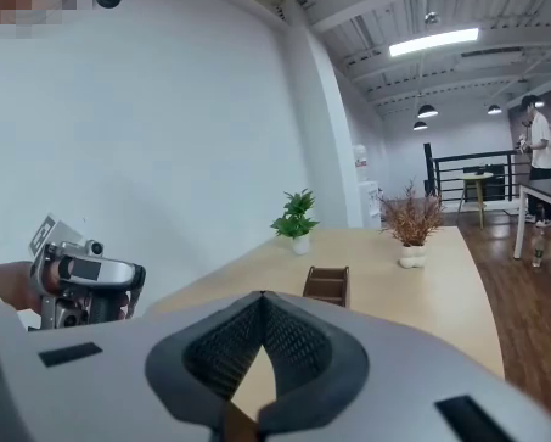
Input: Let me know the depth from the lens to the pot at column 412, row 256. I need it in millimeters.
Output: Approximately 494mm.
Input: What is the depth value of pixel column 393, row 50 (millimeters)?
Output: Depth: 1272mm.
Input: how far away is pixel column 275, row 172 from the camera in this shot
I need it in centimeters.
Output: I'd estimate 112.3cm.
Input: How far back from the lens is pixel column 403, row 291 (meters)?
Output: It's about 0.434m away.
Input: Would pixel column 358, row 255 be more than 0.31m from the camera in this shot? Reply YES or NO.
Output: YES
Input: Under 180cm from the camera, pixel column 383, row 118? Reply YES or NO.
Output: NO
